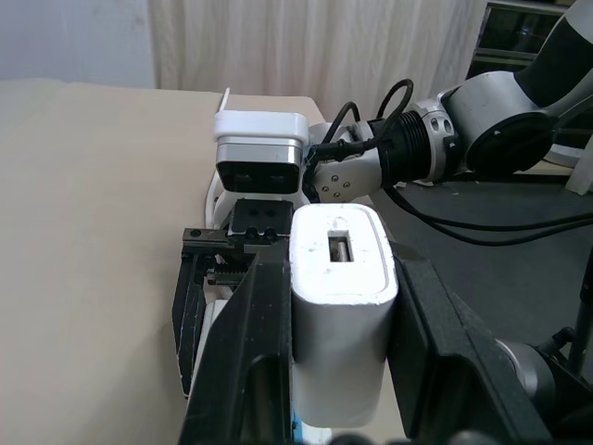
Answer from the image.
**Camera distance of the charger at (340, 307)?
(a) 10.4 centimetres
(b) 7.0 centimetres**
b

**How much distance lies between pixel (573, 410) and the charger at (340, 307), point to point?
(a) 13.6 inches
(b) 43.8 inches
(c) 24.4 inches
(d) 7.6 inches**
a

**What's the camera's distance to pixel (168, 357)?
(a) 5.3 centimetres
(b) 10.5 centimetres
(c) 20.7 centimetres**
c

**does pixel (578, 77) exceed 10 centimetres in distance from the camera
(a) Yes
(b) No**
a

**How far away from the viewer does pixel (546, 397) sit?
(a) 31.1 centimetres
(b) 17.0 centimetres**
a

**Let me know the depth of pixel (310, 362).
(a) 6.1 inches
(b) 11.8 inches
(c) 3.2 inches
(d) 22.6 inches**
c

